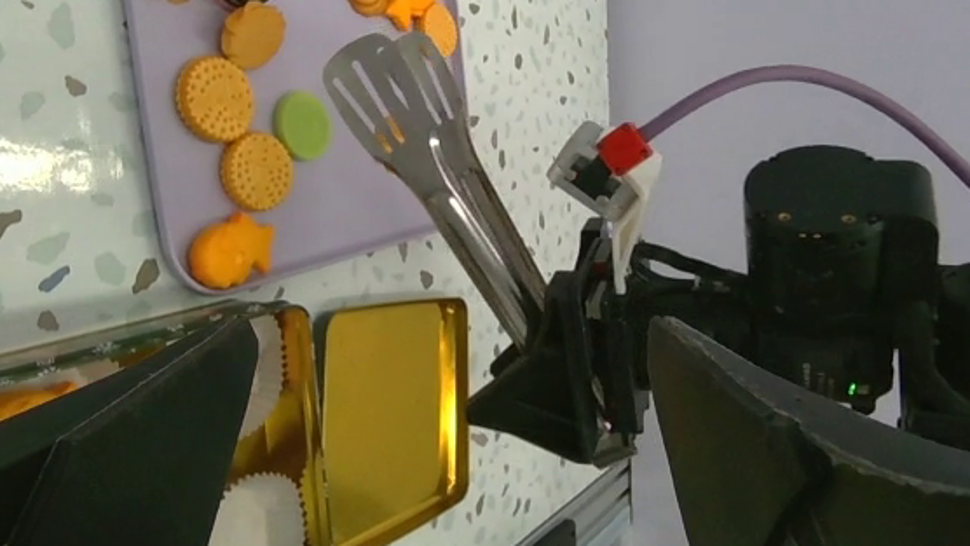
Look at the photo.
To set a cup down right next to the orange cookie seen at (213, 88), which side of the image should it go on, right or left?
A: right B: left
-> B
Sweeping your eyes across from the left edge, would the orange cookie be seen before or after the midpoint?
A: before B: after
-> A
